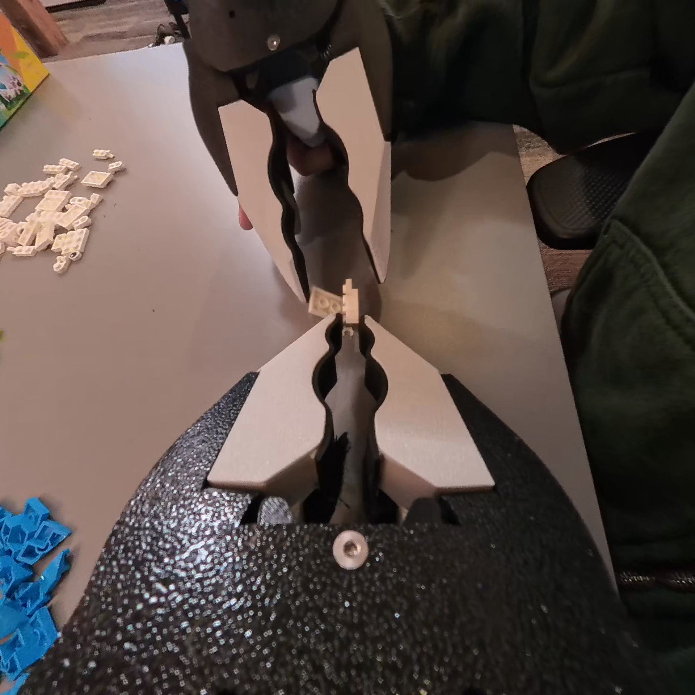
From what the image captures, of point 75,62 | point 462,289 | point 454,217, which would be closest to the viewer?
point 462,289

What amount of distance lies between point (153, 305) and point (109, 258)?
70 millimetres

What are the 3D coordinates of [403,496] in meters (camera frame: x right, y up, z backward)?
(0.013, -0.036, -0.071)

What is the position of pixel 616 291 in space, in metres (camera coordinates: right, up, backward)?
(0.133, 0.027, -0.144)

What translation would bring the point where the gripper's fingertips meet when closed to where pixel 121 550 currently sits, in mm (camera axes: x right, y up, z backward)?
(-41, -52, 99)

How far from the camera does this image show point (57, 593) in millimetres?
135

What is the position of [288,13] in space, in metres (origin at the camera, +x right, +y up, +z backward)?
(-0.026, 0.146, -0.127)

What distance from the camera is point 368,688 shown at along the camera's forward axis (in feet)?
0.12

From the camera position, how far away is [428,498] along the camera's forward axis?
0.06 m

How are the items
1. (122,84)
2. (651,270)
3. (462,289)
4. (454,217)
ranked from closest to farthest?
1. (651,270)
2. (462,289)
3. (454,217)
4. (122,84)

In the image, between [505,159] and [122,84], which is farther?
[122,84]

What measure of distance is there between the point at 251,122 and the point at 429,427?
161mm

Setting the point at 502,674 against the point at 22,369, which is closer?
the point at 502,674

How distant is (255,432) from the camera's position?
75 millimetres

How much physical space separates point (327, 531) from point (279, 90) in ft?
0.64

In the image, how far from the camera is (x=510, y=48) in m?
0.18

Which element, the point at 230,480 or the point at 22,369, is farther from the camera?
the point at 22,369

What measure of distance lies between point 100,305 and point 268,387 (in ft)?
0.64

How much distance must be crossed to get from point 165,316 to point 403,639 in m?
0.21

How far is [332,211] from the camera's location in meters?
0.21

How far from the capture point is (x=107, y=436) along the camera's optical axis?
16.4 centimetres

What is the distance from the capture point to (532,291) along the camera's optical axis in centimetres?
16.7

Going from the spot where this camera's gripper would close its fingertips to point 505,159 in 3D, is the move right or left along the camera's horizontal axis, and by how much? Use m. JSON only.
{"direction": "right", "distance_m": 0.115}

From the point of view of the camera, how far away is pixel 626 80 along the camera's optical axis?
0.576ft

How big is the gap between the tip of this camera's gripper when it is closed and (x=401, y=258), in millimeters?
66

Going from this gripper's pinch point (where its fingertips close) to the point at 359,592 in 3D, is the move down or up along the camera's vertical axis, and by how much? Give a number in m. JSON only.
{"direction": "down", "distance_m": 0.053}

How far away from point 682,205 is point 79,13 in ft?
15.33
